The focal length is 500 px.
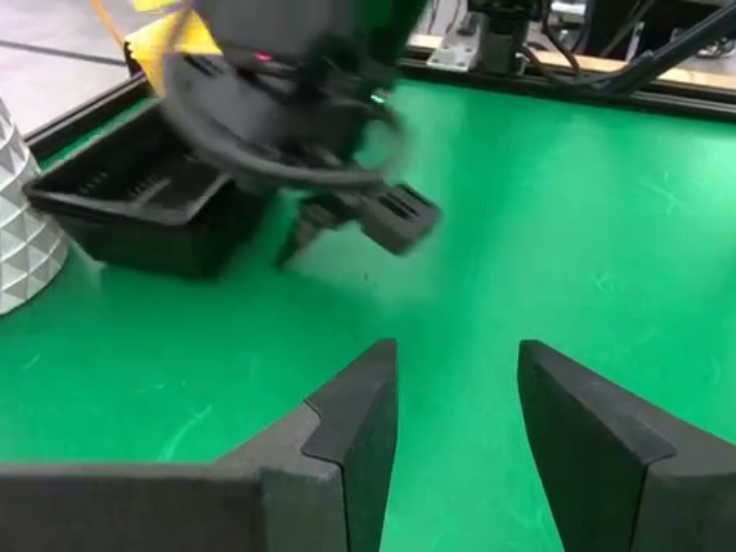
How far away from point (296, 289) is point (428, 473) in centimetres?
15.2

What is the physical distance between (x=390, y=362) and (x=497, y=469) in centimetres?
17.7

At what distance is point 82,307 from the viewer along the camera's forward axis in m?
0.331

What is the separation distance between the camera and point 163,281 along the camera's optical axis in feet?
1.140

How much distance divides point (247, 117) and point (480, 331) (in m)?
0.180

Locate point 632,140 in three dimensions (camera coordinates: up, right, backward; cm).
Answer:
(14.0, 27.2, -48.9)

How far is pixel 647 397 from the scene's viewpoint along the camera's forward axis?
0.265 meters

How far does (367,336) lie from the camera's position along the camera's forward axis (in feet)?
1.004

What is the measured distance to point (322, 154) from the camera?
259mm

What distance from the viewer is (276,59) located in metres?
0.217

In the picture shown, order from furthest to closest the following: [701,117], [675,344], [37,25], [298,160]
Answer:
[37,25] → [701,117] → [675,344] → [298,160]

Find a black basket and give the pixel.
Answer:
(132, 200)

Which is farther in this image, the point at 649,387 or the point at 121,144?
the point at 121,144

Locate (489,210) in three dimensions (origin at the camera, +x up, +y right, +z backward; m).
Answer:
(0.053, 0.100, -0.401)

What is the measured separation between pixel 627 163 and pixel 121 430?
46.0 cm

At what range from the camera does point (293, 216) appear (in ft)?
1.310

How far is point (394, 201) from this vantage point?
0.274 metres

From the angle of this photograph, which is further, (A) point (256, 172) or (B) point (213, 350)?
(B) point (213, 350)
